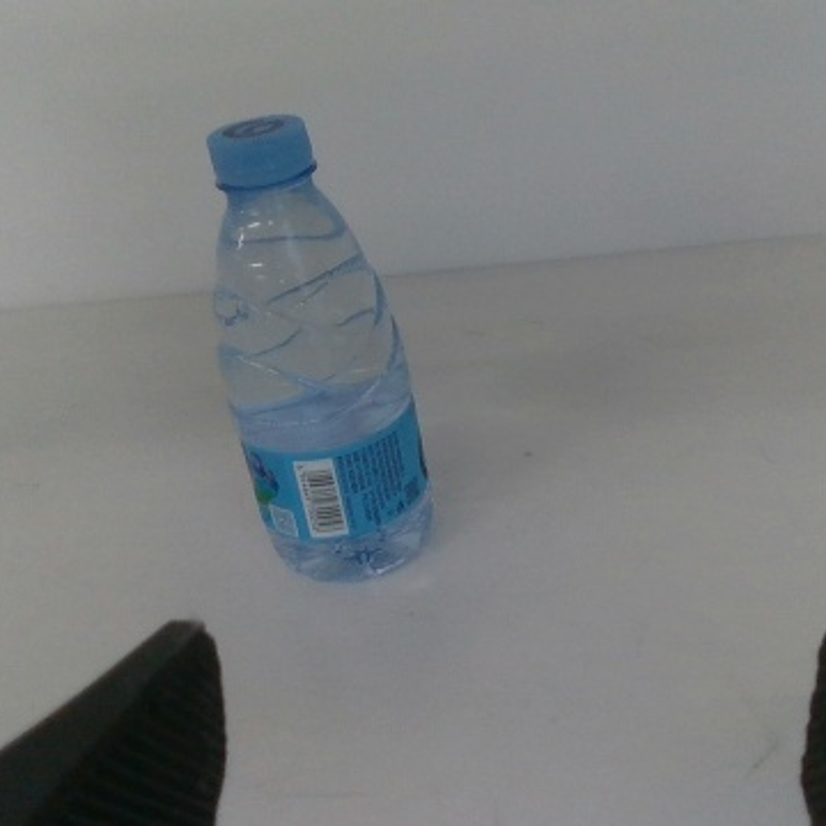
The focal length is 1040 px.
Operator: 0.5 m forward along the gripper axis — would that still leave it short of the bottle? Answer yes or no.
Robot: no
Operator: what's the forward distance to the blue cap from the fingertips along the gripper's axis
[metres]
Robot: 0.222
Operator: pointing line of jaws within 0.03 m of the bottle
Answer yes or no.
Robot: no
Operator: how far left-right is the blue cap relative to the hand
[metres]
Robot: 0.070 to the left
